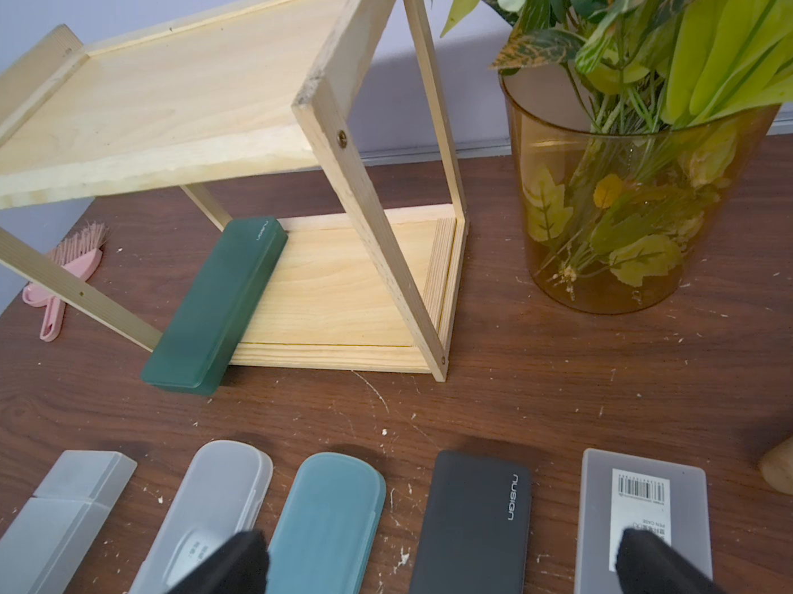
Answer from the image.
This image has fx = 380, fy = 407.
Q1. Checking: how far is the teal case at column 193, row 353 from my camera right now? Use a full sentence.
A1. The teal case at column 193, row 353 sits about 37.8 centimeters away.

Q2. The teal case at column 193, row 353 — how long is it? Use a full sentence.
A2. I'd put the teal case at column 193, row 353 at 20.9 centimeters.

